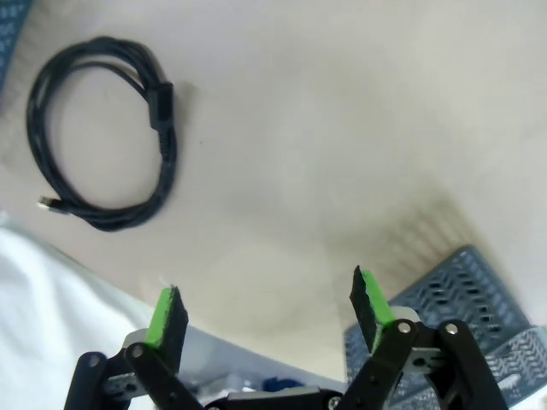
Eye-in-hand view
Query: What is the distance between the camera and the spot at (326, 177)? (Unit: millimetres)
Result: 250 millimetres.
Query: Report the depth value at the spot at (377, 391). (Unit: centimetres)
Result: 7.0 centimetres.
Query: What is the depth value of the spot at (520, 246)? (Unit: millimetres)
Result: 290 millimetres.
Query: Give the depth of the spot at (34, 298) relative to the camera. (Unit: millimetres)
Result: 267 millimetres.
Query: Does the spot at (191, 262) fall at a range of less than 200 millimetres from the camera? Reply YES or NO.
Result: NO.
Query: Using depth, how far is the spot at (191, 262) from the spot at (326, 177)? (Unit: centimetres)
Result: 15.7 centimetres.
